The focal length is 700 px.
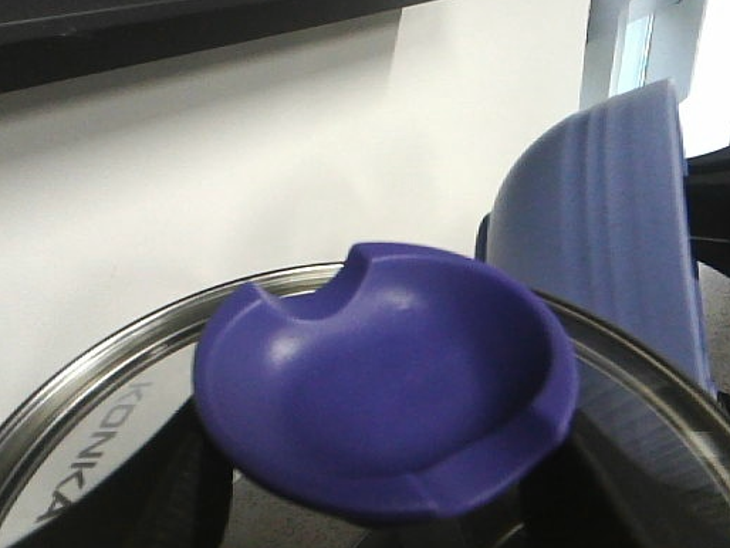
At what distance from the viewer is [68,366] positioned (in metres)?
0.17

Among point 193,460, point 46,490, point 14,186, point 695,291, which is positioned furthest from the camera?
point 14,186

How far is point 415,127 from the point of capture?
548mm

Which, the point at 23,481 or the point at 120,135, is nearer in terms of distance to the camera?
the point at 23,481

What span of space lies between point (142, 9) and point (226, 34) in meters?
0.05

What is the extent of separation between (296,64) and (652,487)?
376mm

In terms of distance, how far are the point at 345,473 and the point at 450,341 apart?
0.105 ft

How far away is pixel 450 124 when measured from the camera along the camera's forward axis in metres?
0.59

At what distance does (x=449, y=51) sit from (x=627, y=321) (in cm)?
39.8

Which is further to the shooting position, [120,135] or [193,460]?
[120,135]

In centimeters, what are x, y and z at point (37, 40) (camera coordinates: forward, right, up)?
(22.7, -10.5, 7.5)

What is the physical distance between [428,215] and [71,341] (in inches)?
13.27

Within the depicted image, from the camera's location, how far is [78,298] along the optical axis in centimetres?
34.2

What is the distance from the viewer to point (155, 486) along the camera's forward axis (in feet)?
0.32

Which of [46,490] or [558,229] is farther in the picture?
[558,229]

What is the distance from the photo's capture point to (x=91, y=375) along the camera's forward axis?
0.17 m

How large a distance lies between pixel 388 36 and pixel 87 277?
267 millimetres

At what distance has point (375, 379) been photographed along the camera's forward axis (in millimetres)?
122

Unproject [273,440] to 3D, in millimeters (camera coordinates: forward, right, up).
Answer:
(106, -14, -25)

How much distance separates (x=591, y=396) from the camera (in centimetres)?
10.4

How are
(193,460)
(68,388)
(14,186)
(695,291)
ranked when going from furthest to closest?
(14,186), (695,291), (68,388), (193,460)

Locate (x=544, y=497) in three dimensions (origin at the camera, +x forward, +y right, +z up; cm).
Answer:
(11.8, 3.0, -3.7)

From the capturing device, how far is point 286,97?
1.381 feet
